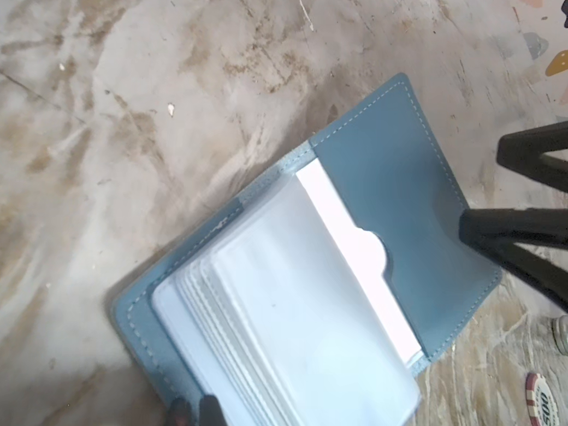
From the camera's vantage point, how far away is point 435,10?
342mm

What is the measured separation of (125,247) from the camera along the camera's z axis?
9.7 centimetres

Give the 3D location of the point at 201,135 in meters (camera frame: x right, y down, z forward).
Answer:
(-0.030, -0.025, 0.127)

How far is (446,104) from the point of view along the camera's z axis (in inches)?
11.97

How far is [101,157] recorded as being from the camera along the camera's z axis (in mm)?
98

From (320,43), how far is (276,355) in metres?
0.152

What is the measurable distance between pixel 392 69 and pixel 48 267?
0.765 ft

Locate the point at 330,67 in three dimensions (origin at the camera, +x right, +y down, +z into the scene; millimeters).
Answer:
(21, -69, 201)

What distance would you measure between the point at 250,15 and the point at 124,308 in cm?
13.0

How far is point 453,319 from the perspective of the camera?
18.2 centimetres

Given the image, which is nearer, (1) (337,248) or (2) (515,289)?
(1) (337,248)

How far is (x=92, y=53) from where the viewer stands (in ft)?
0.335

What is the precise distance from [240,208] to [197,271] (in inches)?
1.24

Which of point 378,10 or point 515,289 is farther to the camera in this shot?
point 515,289

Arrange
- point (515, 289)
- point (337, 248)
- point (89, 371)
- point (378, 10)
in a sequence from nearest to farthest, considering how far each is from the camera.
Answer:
1. point (89, 371)
2. point (337, 248)
3. point (378, 10)
4. point (515, 289)

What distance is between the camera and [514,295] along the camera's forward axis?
0.991 ft

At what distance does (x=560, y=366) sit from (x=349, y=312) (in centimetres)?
27.6

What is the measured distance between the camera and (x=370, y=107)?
166mm

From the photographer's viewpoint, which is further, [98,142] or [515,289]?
[515,289]

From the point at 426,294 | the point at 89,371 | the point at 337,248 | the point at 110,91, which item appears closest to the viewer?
the point at 89,371

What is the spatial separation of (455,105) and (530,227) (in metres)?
0.189

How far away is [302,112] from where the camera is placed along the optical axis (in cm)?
17.4

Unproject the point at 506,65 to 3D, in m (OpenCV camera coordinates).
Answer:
(0.223, -0.146, 0.459)
